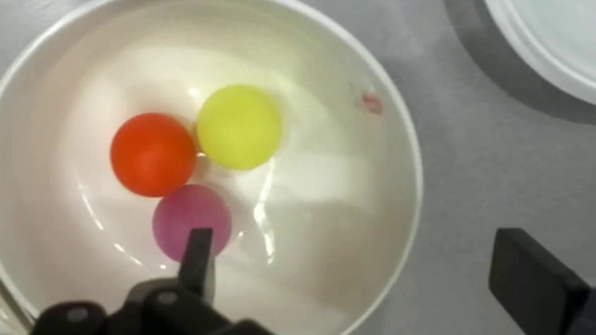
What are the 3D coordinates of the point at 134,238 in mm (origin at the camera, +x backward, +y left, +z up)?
(-248, 81, -35)

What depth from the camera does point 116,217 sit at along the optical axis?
24.3cm

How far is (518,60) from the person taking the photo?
0.904 ft

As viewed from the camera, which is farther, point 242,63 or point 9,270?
point 242,63

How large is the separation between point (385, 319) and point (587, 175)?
141mm

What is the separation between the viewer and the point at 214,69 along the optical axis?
241mm

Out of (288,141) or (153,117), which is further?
(288,141)

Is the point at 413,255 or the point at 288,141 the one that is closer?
the point at 288,141

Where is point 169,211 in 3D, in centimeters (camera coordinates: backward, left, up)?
(-23.6, 6.0, -2.1)

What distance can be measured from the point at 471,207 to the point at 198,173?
0.156 meters

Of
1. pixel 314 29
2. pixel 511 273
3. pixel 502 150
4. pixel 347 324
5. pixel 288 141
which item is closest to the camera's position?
pixel 511 273

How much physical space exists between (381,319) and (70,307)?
9.90 inches

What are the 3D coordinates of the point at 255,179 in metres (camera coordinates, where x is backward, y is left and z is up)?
(-0.264, 0.022, -0.006)

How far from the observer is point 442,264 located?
0.316 meters

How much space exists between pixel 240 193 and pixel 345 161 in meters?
0.056

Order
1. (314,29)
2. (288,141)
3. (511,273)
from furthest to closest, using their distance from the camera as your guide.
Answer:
(288,141), (314,29), (511,273)

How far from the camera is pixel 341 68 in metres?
0.232

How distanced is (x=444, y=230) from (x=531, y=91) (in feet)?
0.289

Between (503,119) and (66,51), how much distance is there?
22.0 centimetres

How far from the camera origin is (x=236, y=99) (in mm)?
224

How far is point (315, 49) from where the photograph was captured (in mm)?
231

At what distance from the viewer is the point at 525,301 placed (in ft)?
0.473

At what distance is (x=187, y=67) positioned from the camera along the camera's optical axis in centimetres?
23.9
